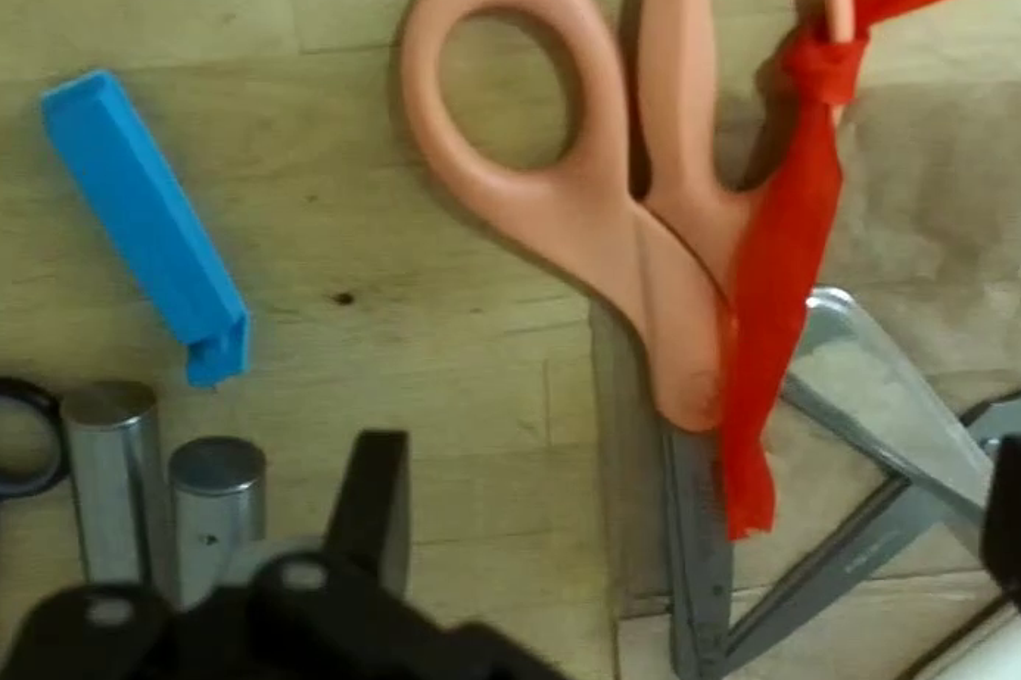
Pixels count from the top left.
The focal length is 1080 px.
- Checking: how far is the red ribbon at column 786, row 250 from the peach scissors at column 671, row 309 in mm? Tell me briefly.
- About 26 millimetres.
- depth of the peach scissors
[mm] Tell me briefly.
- Estimated at 223 millimetres.
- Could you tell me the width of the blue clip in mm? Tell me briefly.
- roughly 17 millimetres
